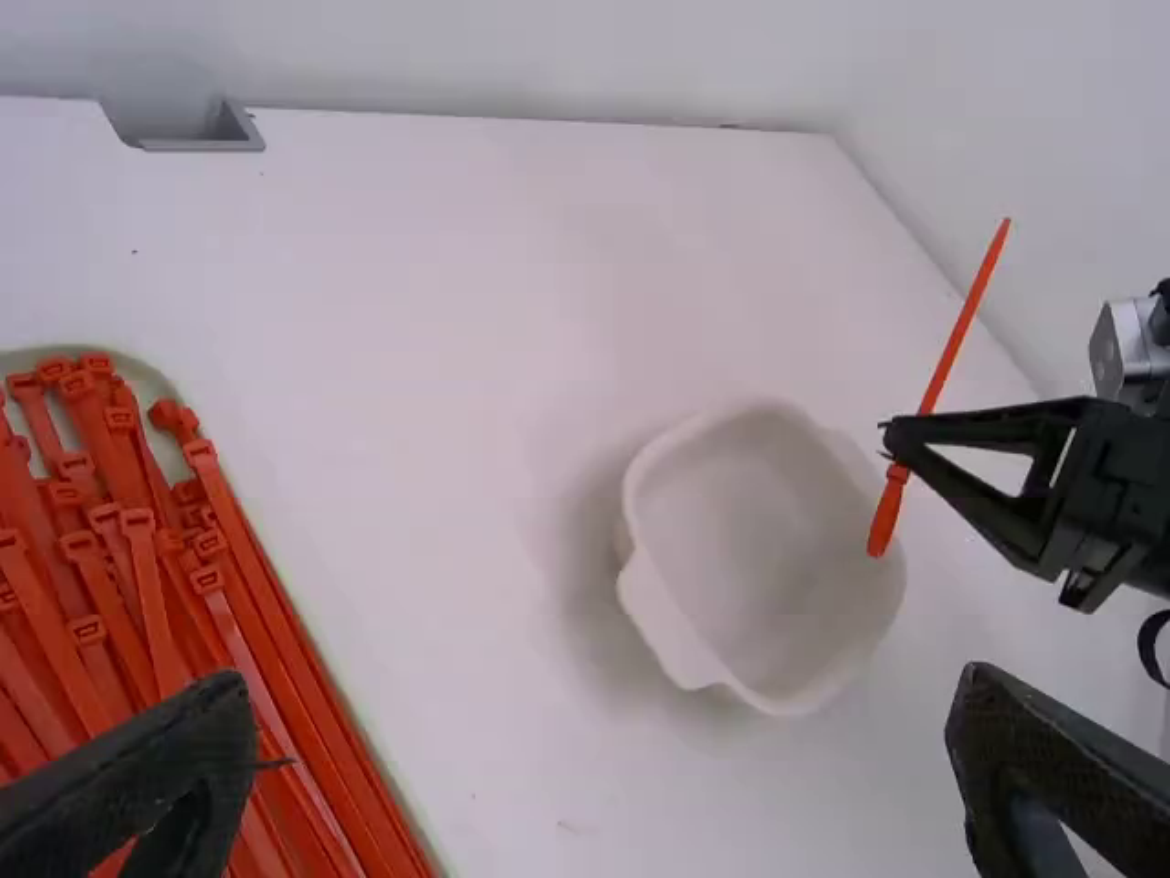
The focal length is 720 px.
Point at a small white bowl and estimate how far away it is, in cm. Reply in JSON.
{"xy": [750, 551], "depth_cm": 40.8}
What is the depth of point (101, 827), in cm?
6.6
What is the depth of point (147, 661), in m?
0.212
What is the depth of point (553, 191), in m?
0.492
